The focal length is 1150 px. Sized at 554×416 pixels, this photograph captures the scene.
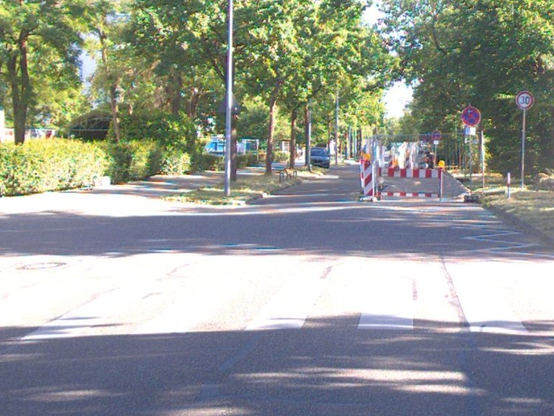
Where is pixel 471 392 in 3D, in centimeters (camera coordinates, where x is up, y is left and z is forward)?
(-111, -123, 724)

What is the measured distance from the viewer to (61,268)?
54.3ft

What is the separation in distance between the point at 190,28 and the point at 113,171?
742cm

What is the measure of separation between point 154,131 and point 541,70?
2301cm

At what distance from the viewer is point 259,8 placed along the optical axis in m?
43.2

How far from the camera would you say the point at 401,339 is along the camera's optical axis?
9294 millimetres

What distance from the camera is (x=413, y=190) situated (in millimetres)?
36645

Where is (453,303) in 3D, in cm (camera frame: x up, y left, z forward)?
(-93, -179, 1163)

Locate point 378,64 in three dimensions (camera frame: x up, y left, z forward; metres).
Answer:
(8.45, -6.27, 70.72)

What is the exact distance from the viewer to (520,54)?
41.6 metres

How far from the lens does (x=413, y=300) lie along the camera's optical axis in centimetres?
1170

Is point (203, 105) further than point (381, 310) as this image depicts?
Yes

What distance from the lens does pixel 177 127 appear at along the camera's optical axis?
61.6m

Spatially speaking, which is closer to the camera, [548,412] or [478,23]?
[548,412]

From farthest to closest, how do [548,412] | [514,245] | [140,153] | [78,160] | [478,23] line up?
[140,153] → [478,23] → [78,160] → [514,245] → [548,412]

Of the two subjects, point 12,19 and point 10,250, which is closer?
point 10,250

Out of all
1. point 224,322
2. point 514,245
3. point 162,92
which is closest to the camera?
point 224,322

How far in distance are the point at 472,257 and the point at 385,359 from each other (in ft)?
27.7

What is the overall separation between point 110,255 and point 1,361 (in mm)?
8744

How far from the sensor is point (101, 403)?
7.42m

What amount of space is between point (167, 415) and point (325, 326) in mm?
3321

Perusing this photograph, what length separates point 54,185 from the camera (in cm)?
3852

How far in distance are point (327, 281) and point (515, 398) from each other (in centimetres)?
637
